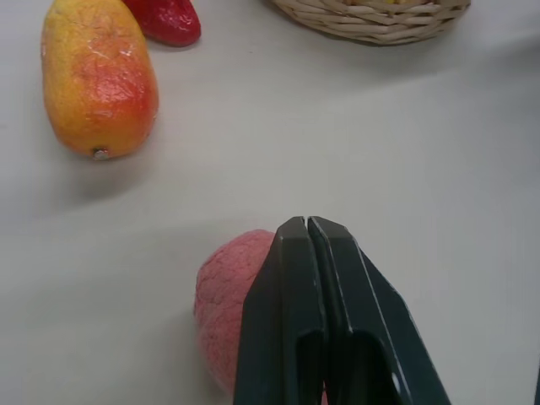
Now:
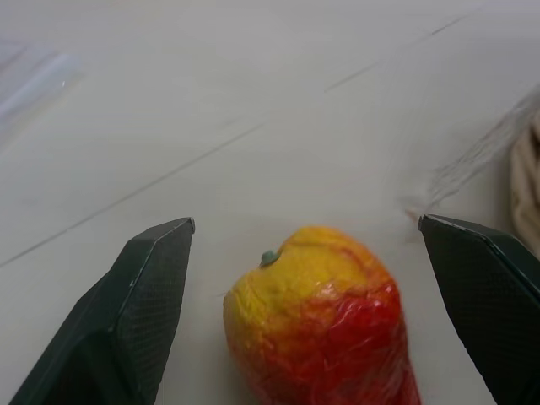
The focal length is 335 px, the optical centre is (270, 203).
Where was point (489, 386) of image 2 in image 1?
on the gripper
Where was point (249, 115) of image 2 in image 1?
out of view
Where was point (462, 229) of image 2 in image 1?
on the gripper
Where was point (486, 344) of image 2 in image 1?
on the gripper
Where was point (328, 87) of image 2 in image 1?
out of view
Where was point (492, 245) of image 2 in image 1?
on the gripper
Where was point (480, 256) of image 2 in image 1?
on the gripper
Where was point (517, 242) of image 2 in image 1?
on the gripper
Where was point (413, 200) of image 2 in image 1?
out of view
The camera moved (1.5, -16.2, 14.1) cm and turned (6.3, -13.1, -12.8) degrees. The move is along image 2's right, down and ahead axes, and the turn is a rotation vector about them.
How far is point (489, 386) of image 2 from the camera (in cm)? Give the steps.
Same point in image 1: it moves with the camera, so can't triangulate
Depth by eye: about 6.8 cm
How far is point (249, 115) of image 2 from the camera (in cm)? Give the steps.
Same point in image 1: out of view, so can't triangulate
Depth by eye: about 18.7 cm
